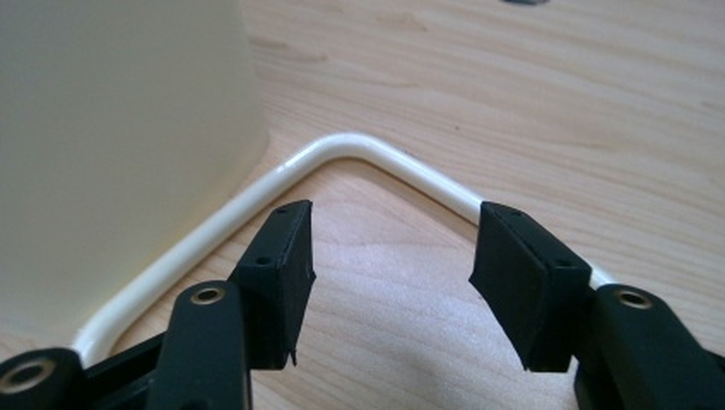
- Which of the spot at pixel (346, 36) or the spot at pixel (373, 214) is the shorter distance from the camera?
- the spot at pixel (373, 214)
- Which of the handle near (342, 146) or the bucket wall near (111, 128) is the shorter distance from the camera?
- the bucket wall
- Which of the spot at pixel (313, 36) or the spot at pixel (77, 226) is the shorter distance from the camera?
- the spot at pixel (77, 226)
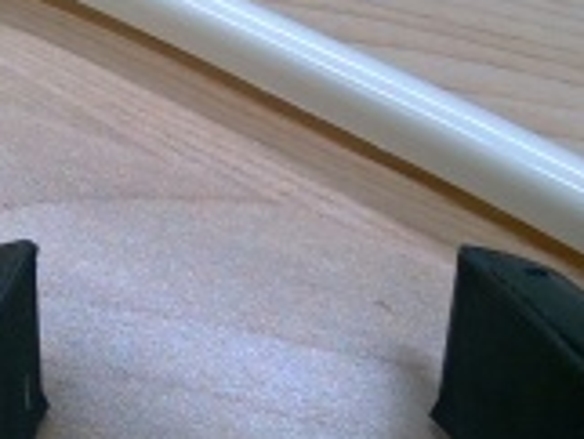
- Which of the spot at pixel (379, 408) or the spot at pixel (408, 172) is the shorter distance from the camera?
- the spot at pixel (379, 408)
